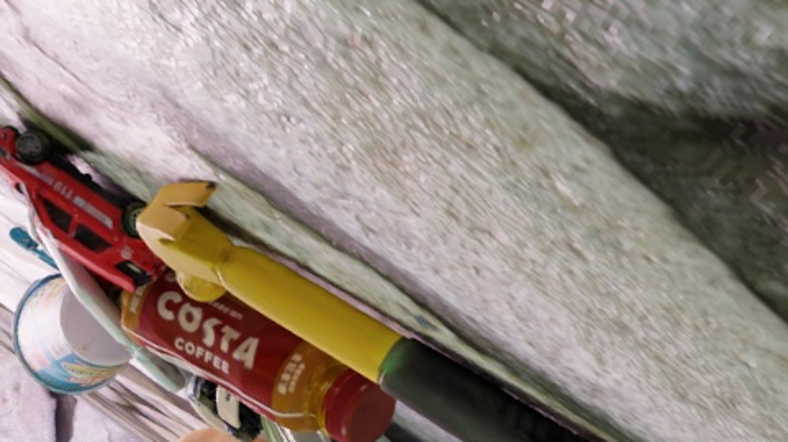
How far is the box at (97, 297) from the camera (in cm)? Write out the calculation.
Edge pixels: (29, 224), (180, 394)
True size ≈ 14.6 cm
Size in the image = sqrt((180 - 29)^2 + (394 - 224)^2) = 227 px
Focal length ≈ 1500 px
Depth = focal length * true size / size in the image = 1500 * 14.6 / 227 = 96.5 cm
